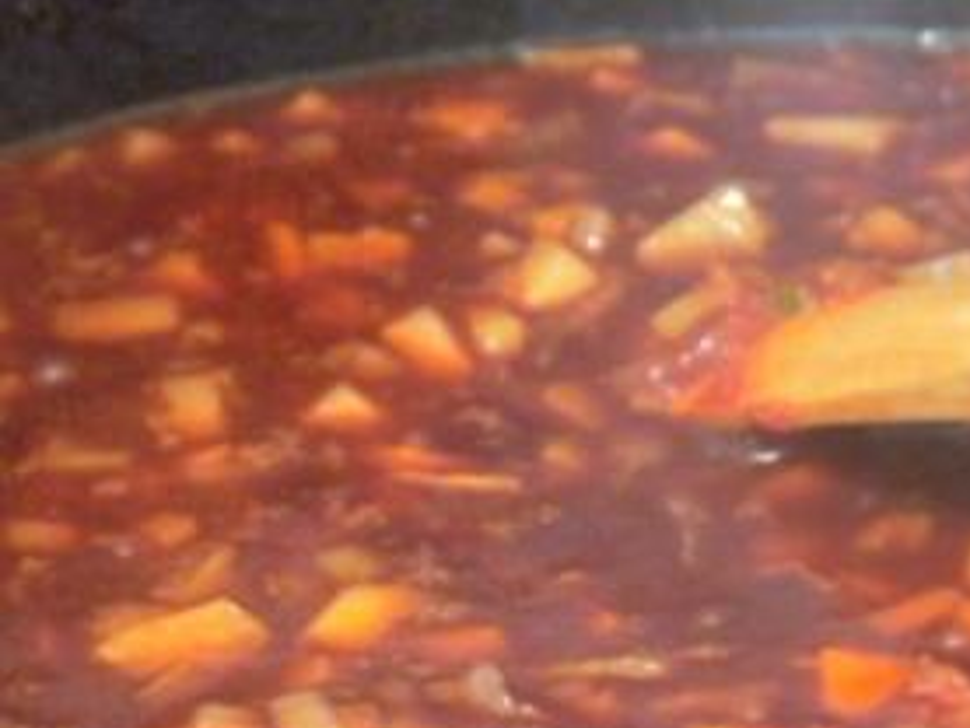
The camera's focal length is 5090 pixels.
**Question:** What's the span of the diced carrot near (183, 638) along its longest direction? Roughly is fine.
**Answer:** ~2 centimeters

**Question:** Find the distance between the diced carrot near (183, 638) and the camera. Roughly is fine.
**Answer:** ~53 centimeters

